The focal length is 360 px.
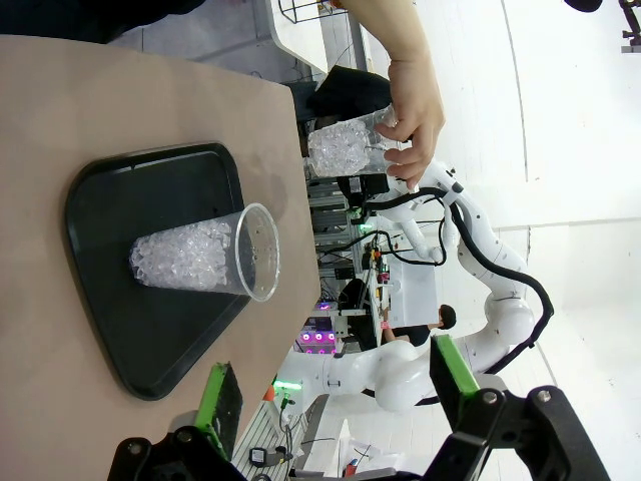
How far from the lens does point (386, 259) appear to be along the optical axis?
3.133 metres

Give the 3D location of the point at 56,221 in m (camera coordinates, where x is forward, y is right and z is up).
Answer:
(0.259, -0.246, 0.035)

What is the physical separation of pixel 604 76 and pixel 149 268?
15.512ft

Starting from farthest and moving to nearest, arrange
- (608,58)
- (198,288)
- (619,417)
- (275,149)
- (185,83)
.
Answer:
1. (608,58)
2. (619,417)
3. (275,149)
4. (185,83)
5. (198,288)

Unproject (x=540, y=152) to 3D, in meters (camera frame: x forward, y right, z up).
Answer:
(3.445, 2.356, 1.205)

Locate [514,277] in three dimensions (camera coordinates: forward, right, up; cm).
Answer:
(73.3, 41.1, -3.7)

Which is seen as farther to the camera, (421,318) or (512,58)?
(512,58)

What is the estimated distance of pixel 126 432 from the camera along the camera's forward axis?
12.66 inches

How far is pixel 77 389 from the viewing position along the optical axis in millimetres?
269

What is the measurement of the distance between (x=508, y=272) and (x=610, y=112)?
4.041 meters

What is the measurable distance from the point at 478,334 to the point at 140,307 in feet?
2.512

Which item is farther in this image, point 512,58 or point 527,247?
point 527,247

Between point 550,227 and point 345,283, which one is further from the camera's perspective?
point 550,227

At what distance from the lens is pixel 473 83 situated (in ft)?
11.198

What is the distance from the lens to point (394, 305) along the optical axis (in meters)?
2.669

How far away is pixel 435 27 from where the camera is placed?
3.291 m

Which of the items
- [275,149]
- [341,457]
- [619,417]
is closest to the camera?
[275,149]

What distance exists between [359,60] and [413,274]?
2.050 metres

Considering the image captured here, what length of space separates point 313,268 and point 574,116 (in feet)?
12.768

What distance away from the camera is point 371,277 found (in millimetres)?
2763

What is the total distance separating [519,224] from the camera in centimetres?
378.7

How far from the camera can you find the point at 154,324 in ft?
1.278

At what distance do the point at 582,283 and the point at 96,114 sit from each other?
4898mm
